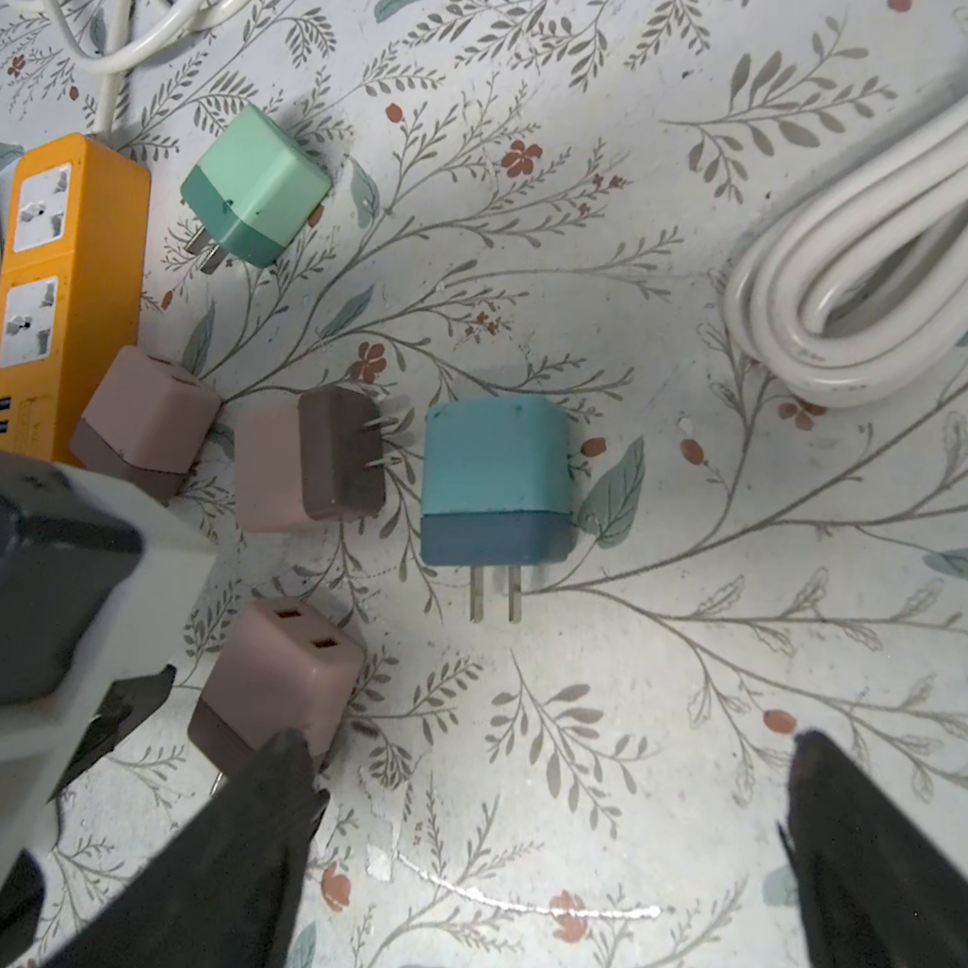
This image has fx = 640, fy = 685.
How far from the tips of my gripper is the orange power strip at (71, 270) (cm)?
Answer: Approx. 28.8 cm.
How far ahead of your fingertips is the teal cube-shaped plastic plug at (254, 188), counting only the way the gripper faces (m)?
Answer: Approx. 0.188 m.
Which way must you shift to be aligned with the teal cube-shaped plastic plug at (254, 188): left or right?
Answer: Left.
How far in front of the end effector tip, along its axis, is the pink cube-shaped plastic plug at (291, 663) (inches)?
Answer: Approx. 3.3 in.
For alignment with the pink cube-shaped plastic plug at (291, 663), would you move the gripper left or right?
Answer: Left.
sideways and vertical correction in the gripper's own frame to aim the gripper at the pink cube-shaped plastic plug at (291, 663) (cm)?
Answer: Left 8.4 cm; down 7.0 cm.
